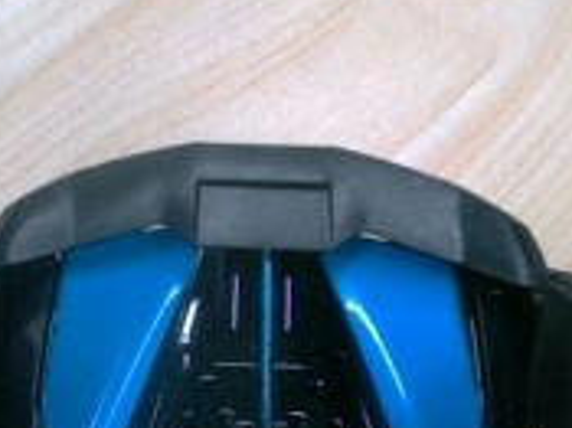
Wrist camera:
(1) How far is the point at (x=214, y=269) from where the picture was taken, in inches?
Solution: Its depth is about 3.1 in.
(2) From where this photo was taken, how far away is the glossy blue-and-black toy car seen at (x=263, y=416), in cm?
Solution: Close to 7.3 cm.
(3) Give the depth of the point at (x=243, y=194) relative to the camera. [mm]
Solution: Around 79 mm.
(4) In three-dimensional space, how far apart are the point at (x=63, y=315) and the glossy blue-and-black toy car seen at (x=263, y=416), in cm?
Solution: It comes to 2.4 cm.
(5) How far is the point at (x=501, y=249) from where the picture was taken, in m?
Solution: Maybe 0.082 m.
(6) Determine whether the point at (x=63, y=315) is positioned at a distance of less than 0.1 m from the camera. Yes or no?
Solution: Yes
